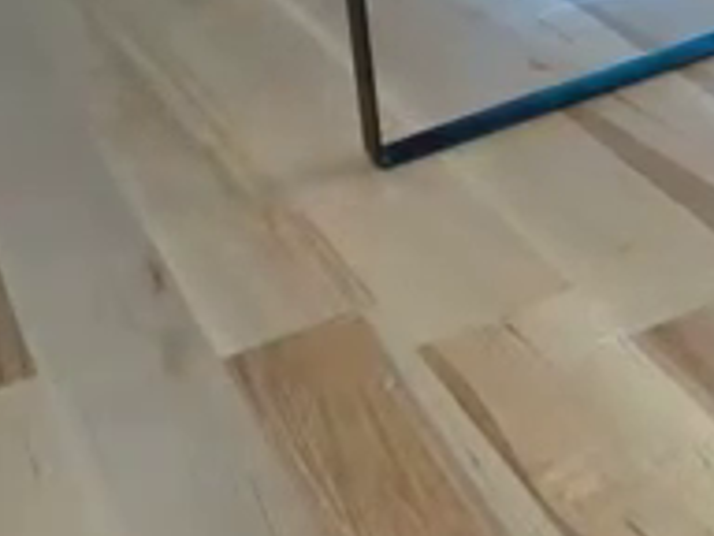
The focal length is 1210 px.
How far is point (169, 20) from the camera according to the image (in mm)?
472

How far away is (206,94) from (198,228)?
0.084 metres

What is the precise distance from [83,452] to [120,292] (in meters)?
0.062

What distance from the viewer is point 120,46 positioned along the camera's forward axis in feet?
1.503

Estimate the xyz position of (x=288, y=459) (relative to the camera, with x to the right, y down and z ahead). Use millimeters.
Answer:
(-16, 44, 275)

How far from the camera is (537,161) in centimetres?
36.5

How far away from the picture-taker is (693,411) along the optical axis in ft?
0.906

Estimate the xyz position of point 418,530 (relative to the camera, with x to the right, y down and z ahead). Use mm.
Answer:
(12, 55, 255)

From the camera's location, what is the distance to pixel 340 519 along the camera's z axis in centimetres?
25.9

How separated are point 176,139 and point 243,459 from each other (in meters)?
0.152

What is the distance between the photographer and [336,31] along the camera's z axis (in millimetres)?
448

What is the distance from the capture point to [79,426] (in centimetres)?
29.1

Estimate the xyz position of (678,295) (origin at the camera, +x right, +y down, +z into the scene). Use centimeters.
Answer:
(8.0, 0.7, 30.9)

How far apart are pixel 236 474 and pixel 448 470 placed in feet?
0.156

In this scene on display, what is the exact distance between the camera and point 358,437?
0.915ft

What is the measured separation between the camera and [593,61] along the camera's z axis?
0.409 m
